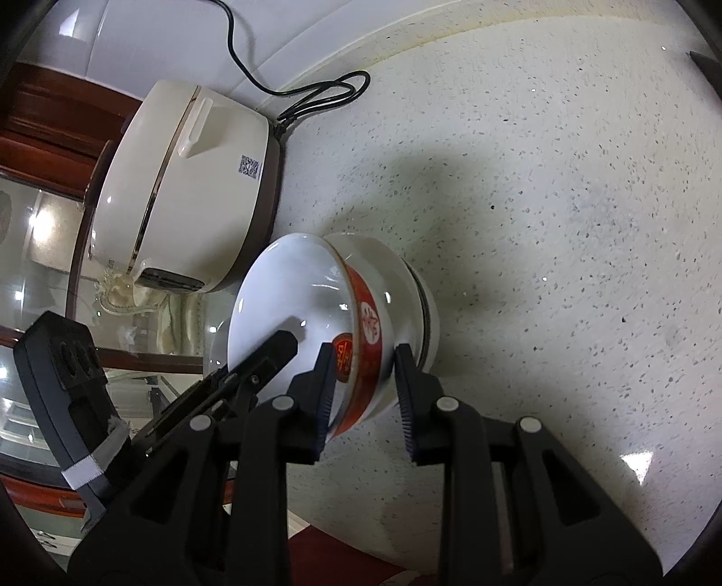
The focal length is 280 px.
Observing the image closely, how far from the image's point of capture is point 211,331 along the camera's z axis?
0.376 metres

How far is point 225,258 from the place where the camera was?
10.73 inches

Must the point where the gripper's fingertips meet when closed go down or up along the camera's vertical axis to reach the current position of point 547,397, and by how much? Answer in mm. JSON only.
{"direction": "down", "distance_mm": 33}

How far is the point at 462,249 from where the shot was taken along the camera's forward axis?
0.609 feet

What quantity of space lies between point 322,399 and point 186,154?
0.257m

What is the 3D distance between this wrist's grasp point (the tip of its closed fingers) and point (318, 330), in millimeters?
50

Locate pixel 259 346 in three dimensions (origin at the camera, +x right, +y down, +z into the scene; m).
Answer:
(-0.058, 0.034, 0.145)

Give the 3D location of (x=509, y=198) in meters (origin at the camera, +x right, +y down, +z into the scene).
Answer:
(0.104, -0.062, 0.170)

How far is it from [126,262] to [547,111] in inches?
16.55

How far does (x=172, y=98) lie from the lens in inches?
7.60

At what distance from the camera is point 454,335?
179mm

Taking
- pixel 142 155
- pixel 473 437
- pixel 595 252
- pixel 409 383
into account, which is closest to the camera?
pixel 473 437

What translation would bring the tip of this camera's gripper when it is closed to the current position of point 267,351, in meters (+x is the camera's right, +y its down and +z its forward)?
(-0.054, 0.000, 0.016)

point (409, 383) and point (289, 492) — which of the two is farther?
point (289, 492)

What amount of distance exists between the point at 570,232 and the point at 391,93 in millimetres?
235

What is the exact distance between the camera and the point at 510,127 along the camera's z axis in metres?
0.173

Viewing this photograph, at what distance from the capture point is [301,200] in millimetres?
300

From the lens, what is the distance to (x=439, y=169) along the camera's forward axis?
0.205 meters

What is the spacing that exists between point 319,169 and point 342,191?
2.17 inches

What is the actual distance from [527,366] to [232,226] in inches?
11.44

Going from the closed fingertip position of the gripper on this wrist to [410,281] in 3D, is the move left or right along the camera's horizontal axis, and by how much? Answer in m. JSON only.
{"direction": "right", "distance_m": 0.023}

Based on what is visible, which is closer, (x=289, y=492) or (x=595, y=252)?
(x=595, y=252)

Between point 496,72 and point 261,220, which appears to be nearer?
point 496,72

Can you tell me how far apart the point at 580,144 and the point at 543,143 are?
0.031 metres

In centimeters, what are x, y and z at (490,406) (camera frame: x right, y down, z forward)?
(8.3, 7.9, 15.5)

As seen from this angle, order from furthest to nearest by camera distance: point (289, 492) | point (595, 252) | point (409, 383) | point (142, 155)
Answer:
point (289, 492), point (142, 155), point (595, 252), point (409, 383)

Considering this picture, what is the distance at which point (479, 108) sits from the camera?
0.190 meters
